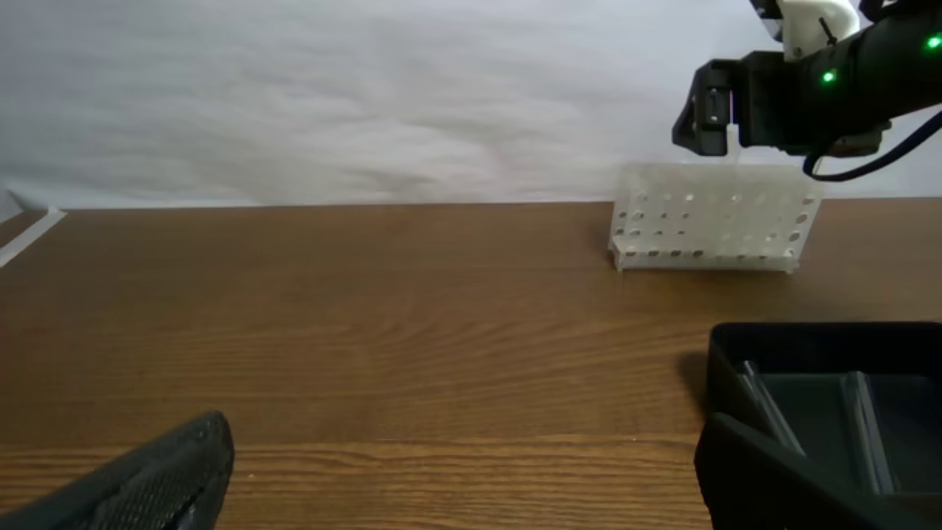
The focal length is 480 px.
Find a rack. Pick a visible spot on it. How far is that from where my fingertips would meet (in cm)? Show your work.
Where the fingertips would meet: pixel (462, 442), depth ≈ 9.7 cm
Rack: pixel (714, 221), depth ≈ 45.2 cm
Forward = object depth − fingertip depth = 45.2 − 9.7 = 35.5 cm
Right of the fingertips ≈ 24.1 cm
Down from the fingertips ≈ -7.9 cm
Total distance = √(forward² + right² + down²) = √(35.5² + 24.1² + (-7.9)²) = 43.6 cm
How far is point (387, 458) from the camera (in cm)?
29.4
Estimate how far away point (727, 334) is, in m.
0.335
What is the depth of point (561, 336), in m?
0.394
